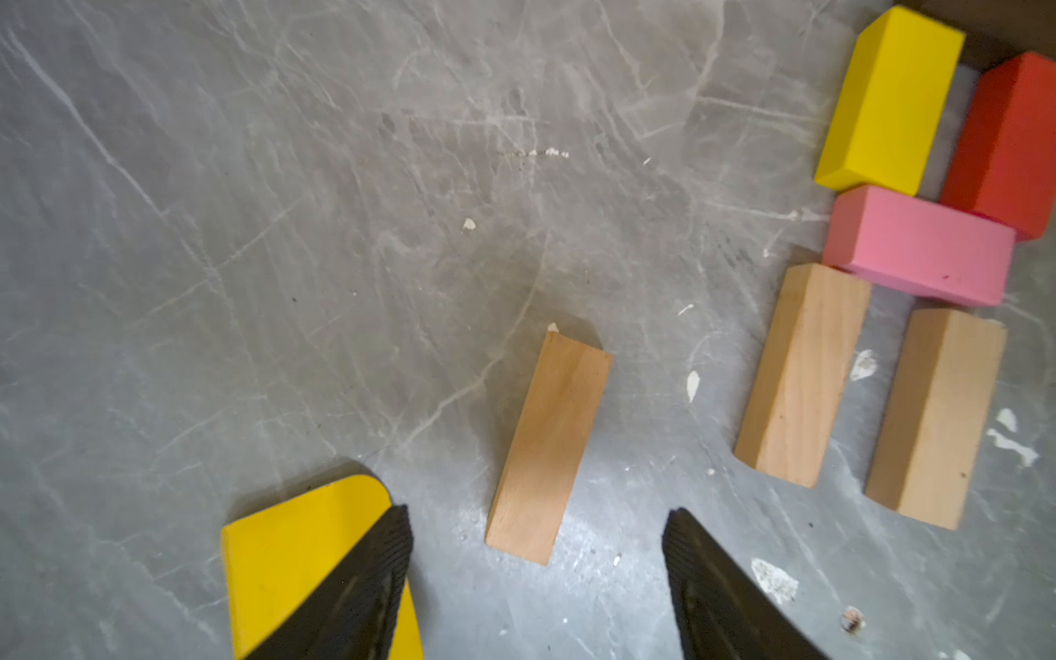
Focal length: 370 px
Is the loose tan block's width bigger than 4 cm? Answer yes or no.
No.
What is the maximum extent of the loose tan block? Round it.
8 cm.
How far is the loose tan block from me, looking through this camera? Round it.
13 cm.
